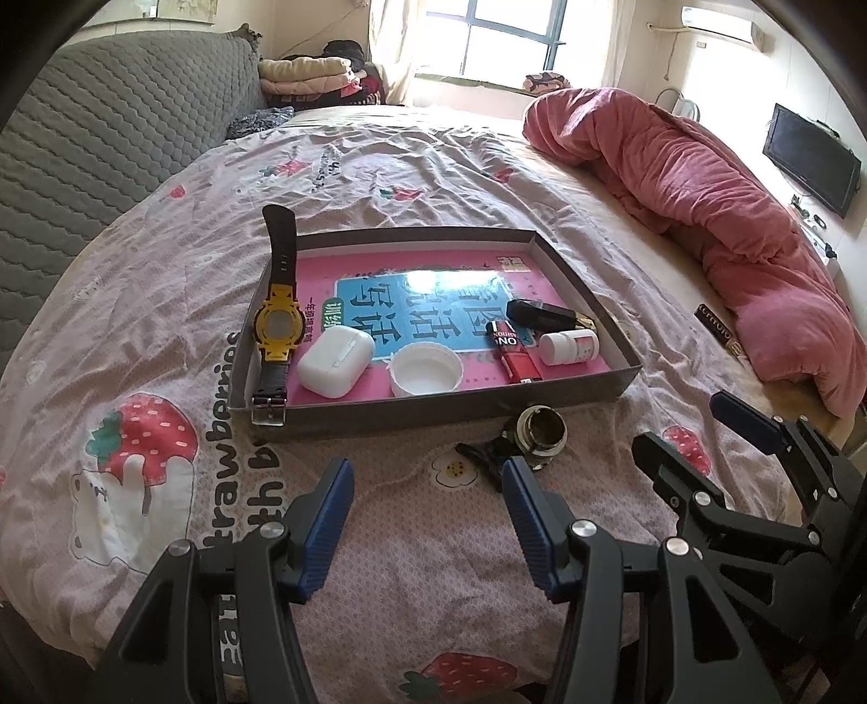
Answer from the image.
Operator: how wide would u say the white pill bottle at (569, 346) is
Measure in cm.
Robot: 3 cm
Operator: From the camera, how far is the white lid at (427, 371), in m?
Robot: 0.23 m
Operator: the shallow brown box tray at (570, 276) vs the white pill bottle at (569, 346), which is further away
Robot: the shallow brown box tray
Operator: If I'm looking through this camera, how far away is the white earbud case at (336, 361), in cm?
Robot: 22 cm
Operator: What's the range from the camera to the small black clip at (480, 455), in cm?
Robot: 22 cm
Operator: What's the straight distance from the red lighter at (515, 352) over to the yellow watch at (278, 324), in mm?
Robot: 188 mm
